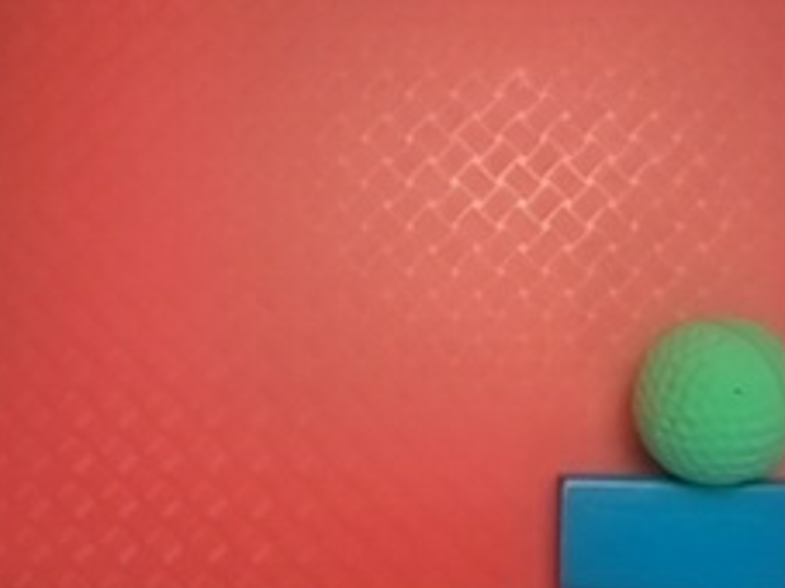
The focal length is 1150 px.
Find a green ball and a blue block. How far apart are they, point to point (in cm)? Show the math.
Green ball: at (717, 399), depth: about 27.9 cm
Blue block: at (682, 541), depth: about 28.4 cm
Gap in the image plane: about 3.6 cm
Depth gap = 28.4 - 27.9 = 0.5 cm
Total distance = sqrt(gap in the image plane^2 + depth gap^2) = sqrt(3.6^2 + 0.5^2) = 3.6 cm
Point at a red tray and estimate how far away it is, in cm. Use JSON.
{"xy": [146, 212], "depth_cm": 30.0}
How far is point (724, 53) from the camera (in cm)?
30.5
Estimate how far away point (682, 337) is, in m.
0.287
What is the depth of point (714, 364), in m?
0.281
